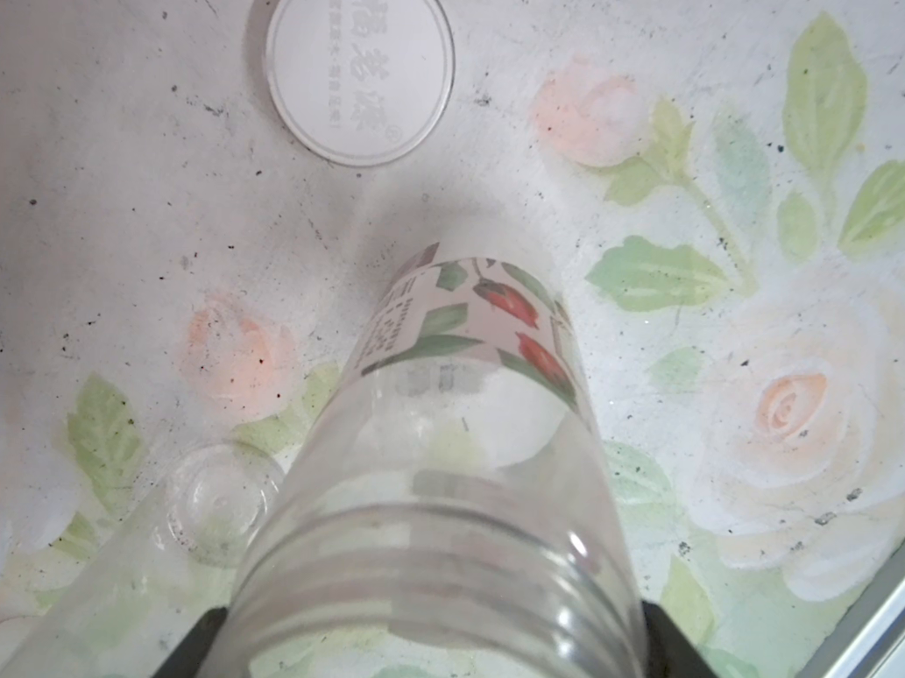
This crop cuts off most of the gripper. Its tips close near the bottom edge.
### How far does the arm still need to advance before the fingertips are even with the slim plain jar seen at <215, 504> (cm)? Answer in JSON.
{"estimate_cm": 12.1}

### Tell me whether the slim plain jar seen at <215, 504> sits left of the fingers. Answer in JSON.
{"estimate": true}

